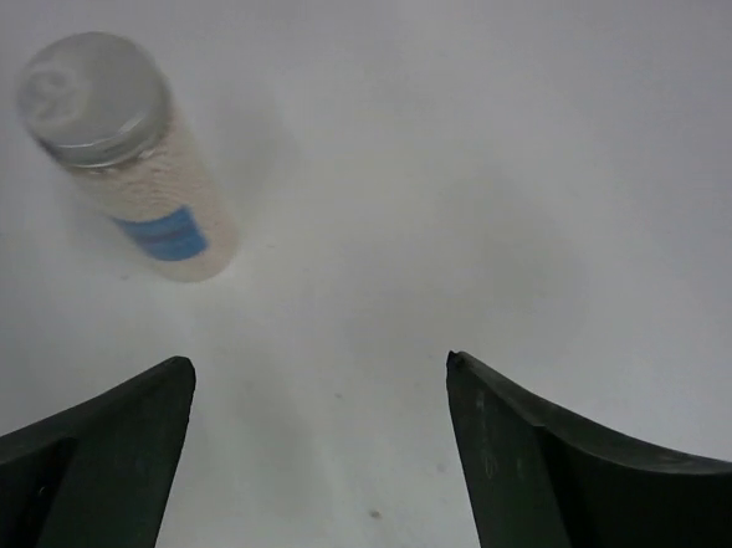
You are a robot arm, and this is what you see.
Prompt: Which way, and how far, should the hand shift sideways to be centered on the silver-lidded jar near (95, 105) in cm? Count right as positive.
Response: -8.9

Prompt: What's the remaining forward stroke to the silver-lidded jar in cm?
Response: 10.1

